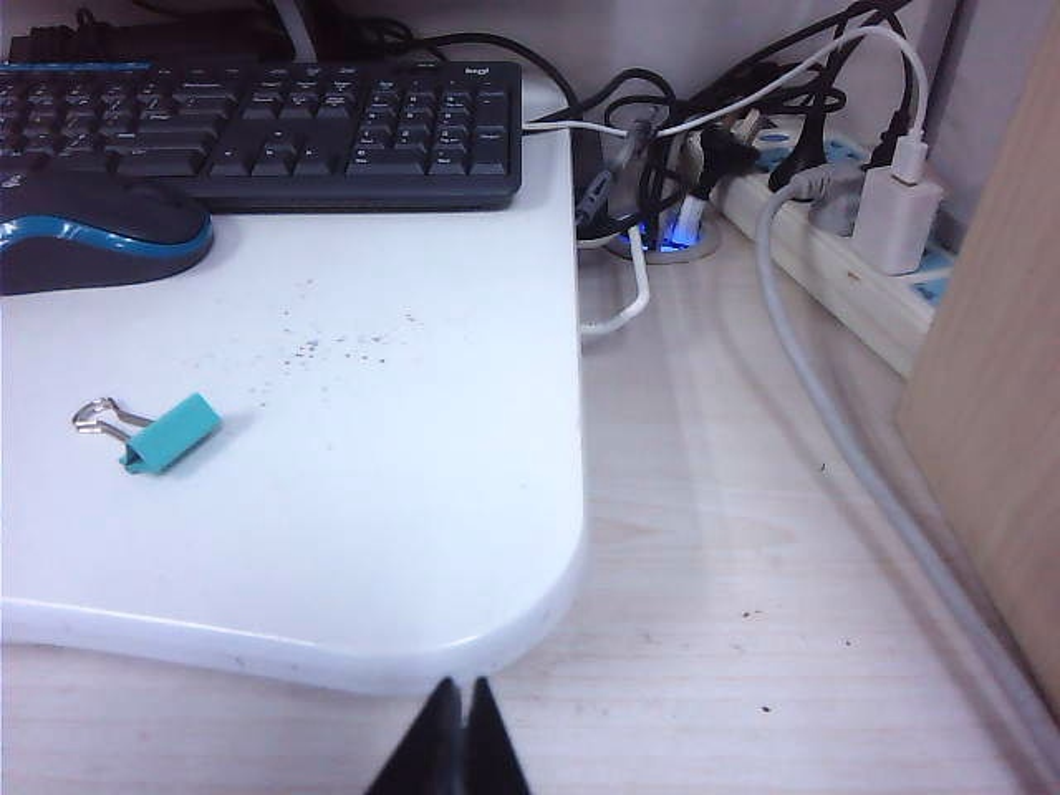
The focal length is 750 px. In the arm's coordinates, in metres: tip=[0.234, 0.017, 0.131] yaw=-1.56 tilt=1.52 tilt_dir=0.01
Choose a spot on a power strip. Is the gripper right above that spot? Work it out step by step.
Power strip: at (847, 250)
Where the gripper would land: below the picture
Offset right in the picture ≈ 0.158 m
Offset up in the picture ≈ 0.306 m
Picture right, in the arm's axes = (cos(yaw), sin(yaw)) = (cos(-1.56), sin(-1.56)) = (0.011, -1.000)
Picture up, in the arm's axes = (-sin(yaw), cos(yaw)) = (1.000, 0.011)
Move = offset right · picture right + offset up · picture up = 0.158 · (0.011, -1.000) + 0.306 · (1.000, 0.011) = (0.308, -0.155) m
Target = tip + move = (0.234, 0.017) + (0.308, -0.155) = (0.542, -0.138) m
Length of the move = √(0.308² + (-0.155)²) = 0.345 m
Lined up (within 0.02 m)? 0.345 ≥ 0.02, so no
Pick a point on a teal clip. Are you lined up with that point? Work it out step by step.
Teal clip: at (161, 431)
Where the gripper would land: below the picture
Offset right in the picture ≈ -0.106 m
Offset up in the picture ≈ 0.116 m
Picture right, in the arm's axes = (cos(yaw), sin(yaw)) = (cos(-1.56), sin(-1.56)) = (0.011, -1.000)
Picture up, in the arm's axes = (-sin(yaw), cos(yaw)) = (1.000, 0.011)
Move = offset right · picture right + offset up · picture up = -0.106 · (0.011, -1.000) + 0.116 · (1.000, 0.011) = (0.115, 0.107) m
Target = tip + move = (0.234, 0.017) + (0.115, 0.107) = (0.349, 0.124) m
Length of the move = √(0.115² + 0.107²) = 0.157 m
Lined up (within 0.02 m)? 0.157 ≥ 0.02, so no
